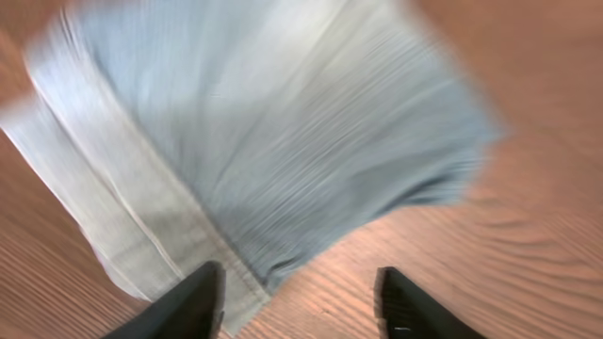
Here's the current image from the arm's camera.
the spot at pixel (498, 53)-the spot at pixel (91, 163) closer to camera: the spot at pixel (91, 163)
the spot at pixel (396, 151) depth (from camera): 26.3 cm
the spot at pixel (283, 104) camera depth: 25.8 cm
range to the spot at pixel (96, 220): 23.2 cm
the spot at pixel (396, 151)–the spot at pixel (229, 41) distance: 17.0 cm
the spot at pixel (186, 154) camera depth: 24.5 cm
